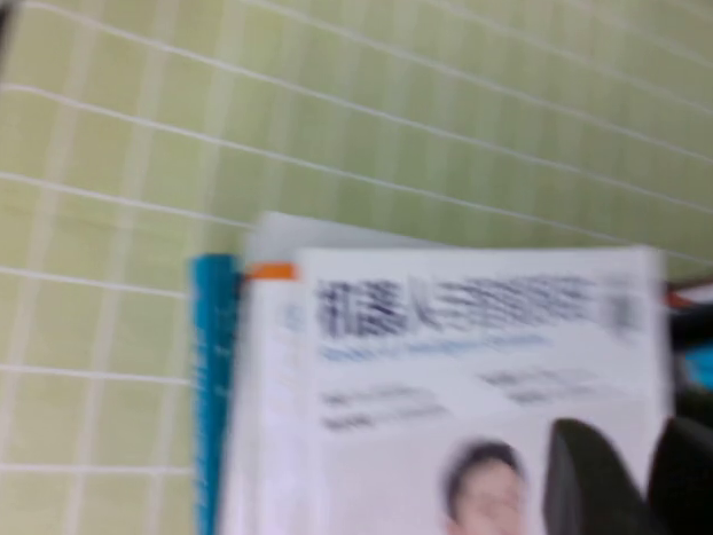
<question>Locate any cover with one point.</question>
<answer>447,371</answer>
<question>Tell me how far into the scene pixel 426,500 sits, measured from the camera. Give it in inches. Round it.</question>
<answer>It's 12 inches away.</answer>
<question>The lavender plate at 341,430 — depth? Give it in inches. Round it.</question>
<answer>This image doesn't seem to have a lavender plate in it.</answer>
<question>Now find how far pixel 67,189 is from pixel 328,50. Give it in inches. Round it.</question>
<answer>Roughly 7 inches in a straight line.</answer>
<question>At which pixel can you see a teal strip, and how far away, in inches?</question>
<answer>212,384, 14 inches</answer>
